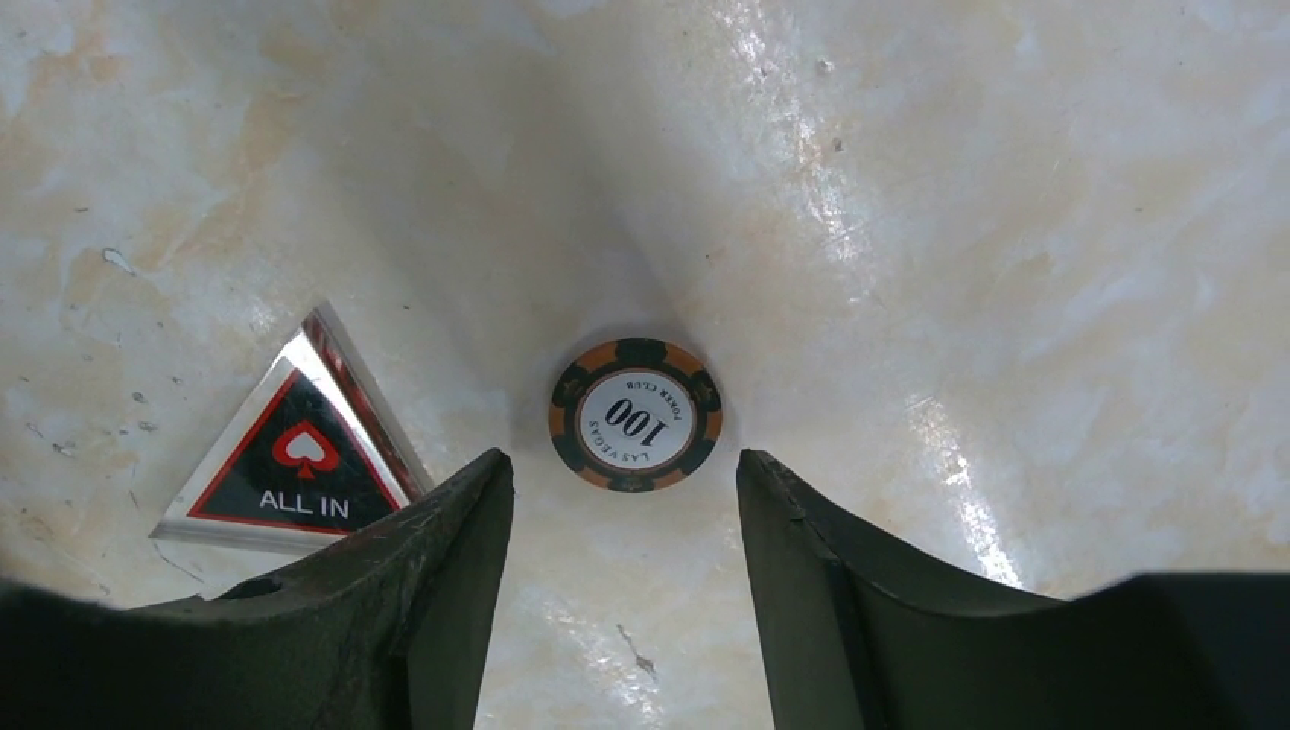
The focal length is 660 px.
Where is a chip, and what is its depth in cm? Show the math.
Pixel: (633, 399)
Edges: (549, 415), (721, 415)
Size in pixels = 721 - 549 = 172 px
Physical size: about 4.0 cm
Depth = focal length * physical size / size in pixels = 660 * 4.0 / 172 = 15.3 cm
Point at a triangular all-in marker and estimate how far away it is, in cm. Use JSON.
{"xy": [301, 475], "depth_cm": 15.3}
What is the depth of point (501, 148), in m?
0.127
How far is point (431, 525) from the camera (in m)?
0.096
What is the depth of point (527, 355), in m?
0.146
